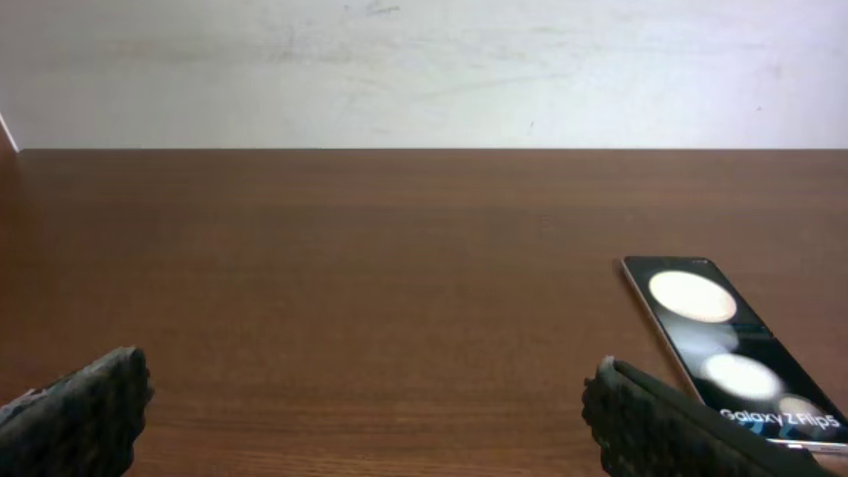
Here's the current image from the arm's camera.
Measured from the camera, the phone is 29 centimetres away.
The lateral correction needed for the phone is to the right.
